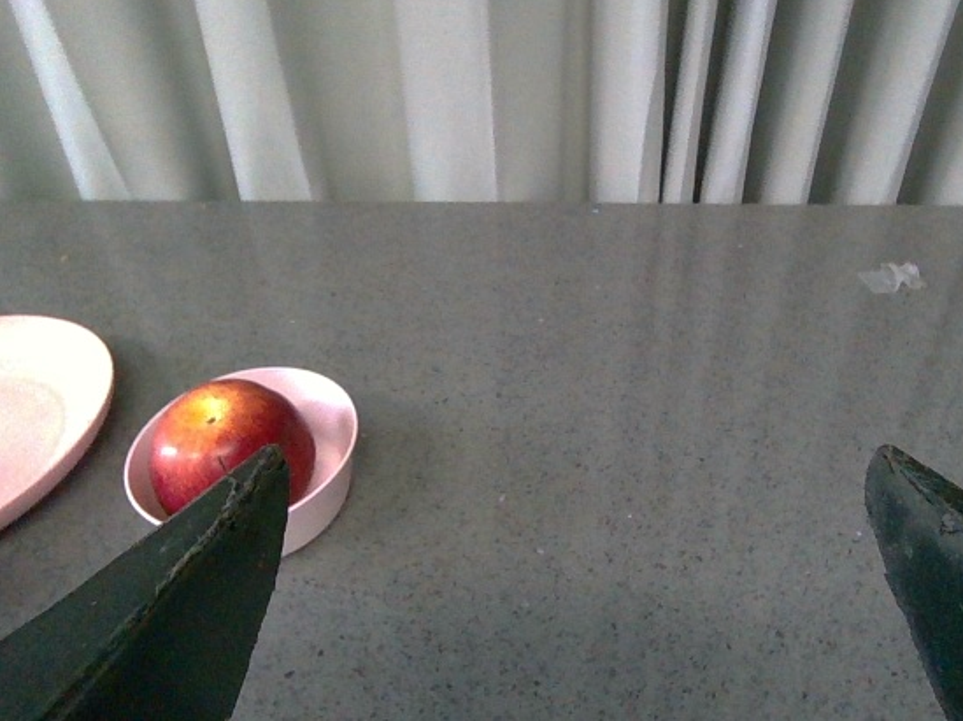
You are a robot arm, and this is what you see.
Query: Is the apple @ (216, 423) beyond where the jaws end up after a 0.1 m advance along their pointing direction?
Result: Yes.
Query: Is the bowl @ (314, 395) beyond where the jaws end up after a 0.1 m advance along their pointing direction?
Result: Yes.
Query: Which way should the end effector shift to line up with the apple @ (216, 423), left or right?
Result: Should be left.
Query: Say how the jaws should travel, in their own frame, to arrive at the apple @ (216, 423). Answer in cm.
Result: The gripper should go 15.5 cm to the left, 14.6 cm down and 18.6 cm forward.
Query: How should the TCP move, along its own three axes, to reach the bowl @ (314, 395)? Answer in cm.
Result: Using the gripper's own axes, the move from the fingertips to the bowl @ (314, 395) is 13.1 cm to the left, 18.3 cm down and 25.7 cm forward.
